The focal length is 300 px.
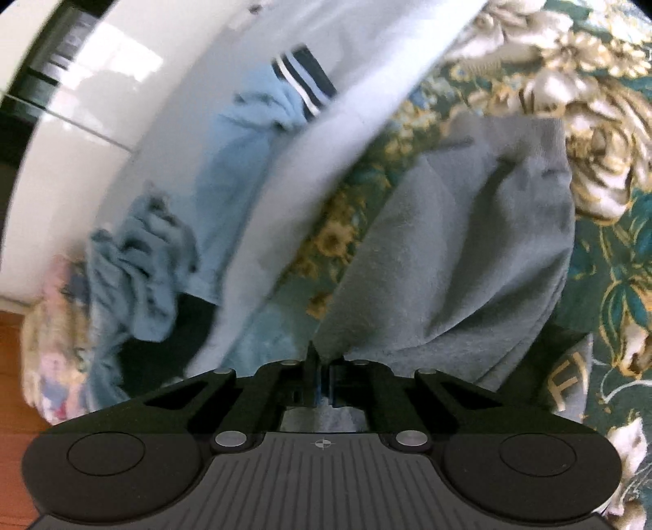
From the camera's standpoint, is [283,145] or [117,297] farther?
[117,297]

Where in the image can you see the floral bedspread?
(591, 122)

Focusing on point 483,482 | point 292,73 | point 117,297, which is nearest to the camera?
point 483,482

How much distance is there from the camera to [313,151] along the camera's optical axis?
11.53 inches

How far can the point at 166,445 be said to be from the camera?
0.050 metres

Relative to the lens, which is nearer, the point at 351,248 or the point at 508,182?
the point at 508,182

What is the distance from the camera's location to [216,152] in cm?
29.3

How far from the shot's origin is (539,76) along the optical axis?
7.83 inches

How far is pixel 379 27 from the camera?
0.273 meters

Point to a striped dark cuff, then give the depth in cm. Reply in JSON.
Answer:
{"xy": [304, 84], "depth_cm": 27.1}

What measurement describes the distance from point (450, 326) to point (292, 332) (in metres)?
0.199

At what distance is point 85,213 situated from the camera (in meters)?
1.215

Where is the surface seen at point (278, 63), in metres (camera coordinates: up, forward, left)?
(0.237, 0.274, 0.048)

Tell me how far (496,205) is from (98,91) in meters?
1.617

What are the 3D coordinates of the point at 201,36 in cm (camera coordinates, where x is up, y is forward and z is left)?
(118.2, 105.3, 59.4)

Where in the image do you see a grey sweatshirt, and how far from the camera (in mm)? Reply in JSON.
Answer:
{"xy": [469, 245], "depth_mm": 167}

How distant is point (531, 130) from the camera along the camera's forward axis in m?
0.187

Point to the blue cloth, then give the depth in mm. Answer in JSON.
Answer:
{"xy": [171, 228], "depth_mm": 396}

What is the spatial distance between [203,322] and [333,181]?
21.0 centimetres

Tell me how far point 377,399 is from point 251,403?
0.033m

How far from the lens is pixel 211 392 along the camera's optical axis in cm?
7.4
